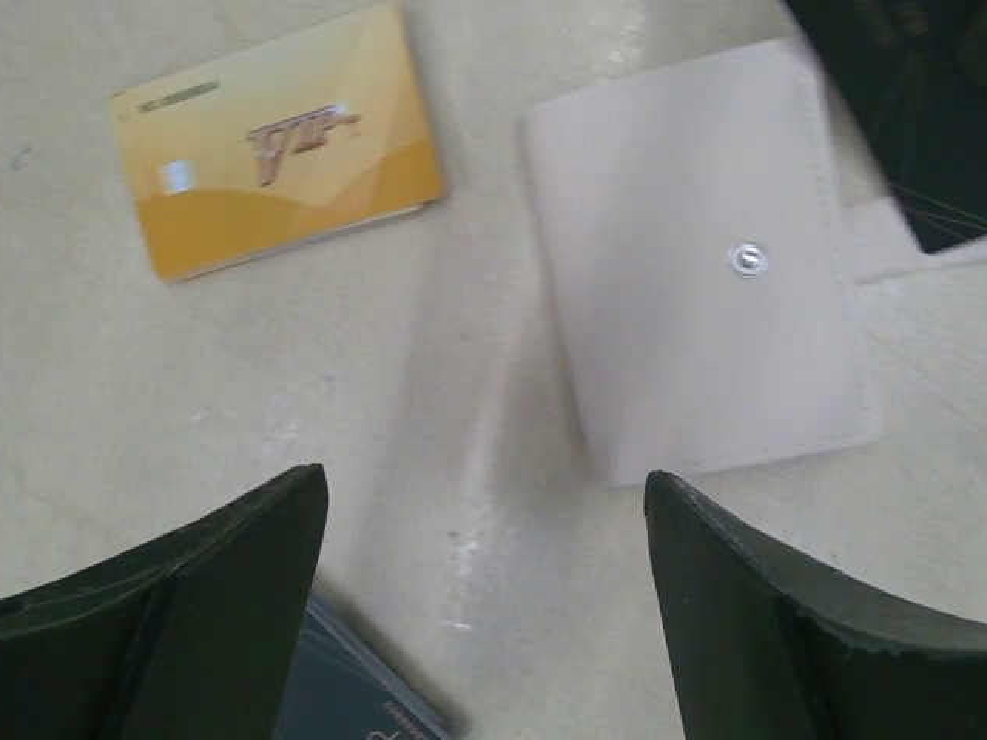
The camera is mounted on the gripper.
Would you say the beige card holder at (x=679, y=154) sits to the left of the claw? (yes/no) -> No
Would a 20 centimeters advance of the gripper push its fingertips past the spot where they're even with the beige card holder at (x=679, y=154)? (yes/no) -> Yes
